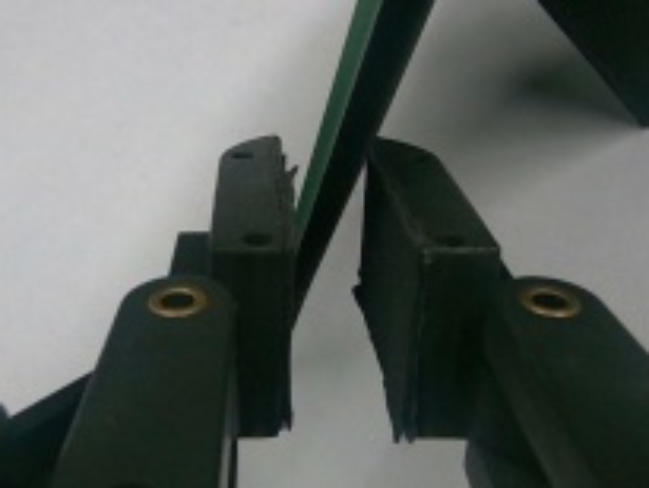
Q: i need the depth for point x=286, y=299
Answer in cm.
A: 8.4 centimetres
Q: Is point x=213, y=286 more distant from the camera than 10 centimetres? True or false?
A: False
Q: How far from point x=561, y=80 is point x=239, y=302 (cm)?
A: 14.9 centimetres
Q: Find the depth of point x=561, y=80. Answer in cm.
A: 19.8 centimetres
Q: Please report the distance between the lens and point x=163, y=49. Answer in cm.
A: 21.3 centimetres
